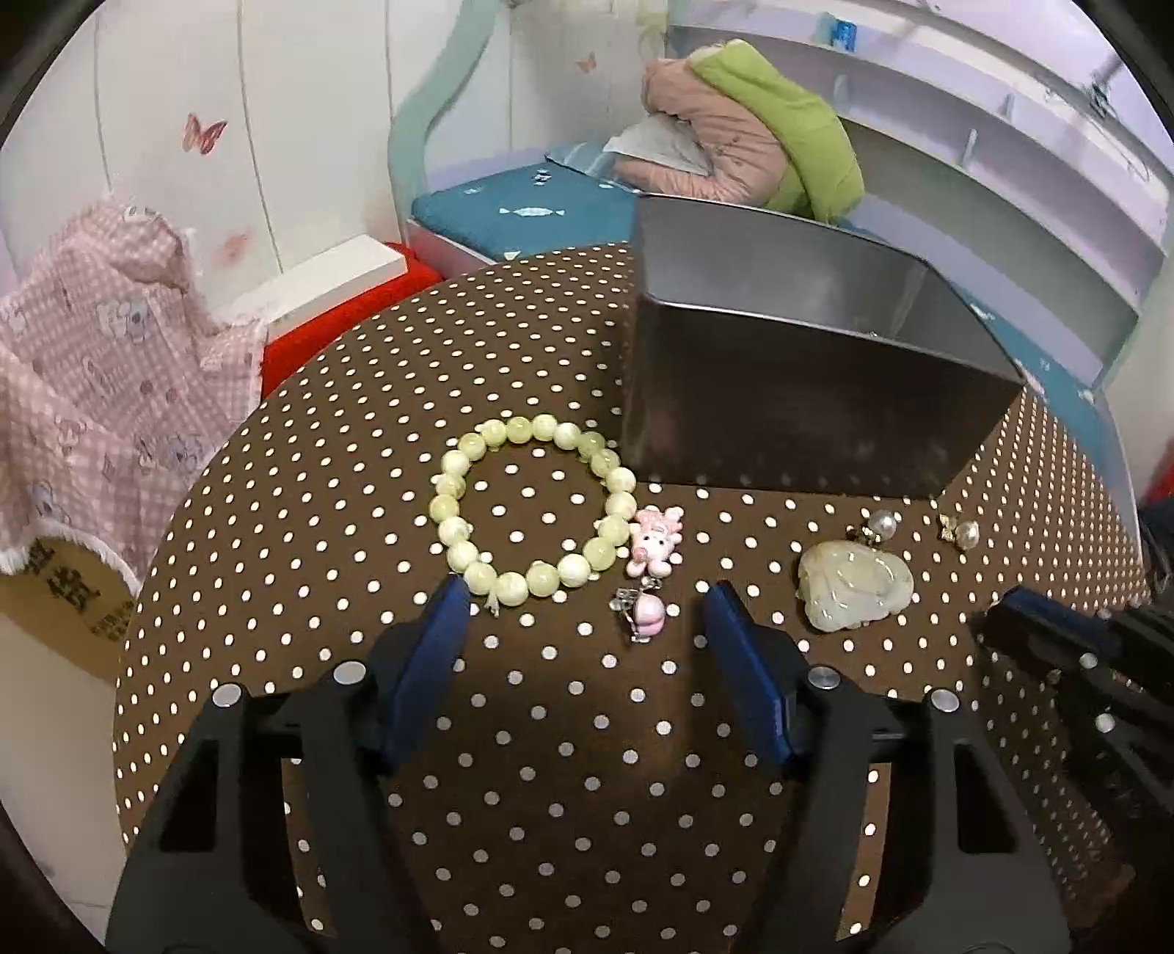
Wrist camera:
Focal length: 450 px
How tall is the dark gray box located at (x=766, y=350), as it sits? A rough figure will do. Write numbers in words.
seven centimetres
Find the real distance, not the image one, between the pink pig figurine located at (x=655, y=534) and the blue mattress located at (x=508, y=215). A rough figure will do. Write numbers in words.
one hundred nine centimetres
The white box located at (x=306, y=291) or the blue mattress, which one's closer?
the white box
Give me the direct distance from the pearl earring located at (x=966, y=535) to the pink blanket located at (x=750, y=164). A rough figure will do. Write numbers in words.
one hundred twelve centimetres
